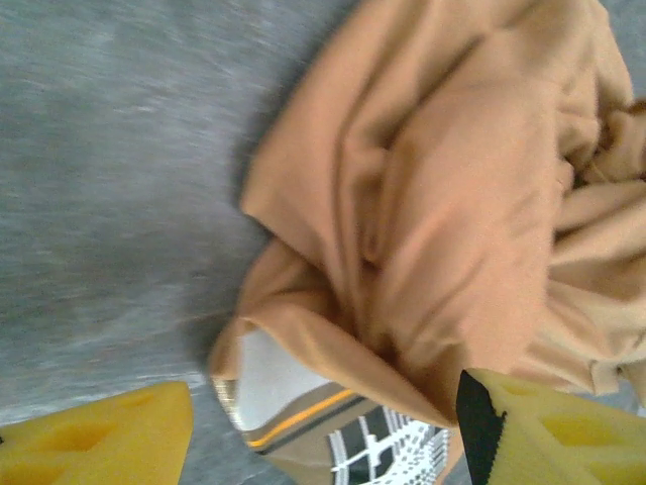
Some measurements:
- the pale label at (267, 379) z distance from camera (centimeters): 14.0
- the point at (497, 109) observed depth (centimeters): 12.7
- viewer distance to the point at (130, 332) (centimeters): 12.2
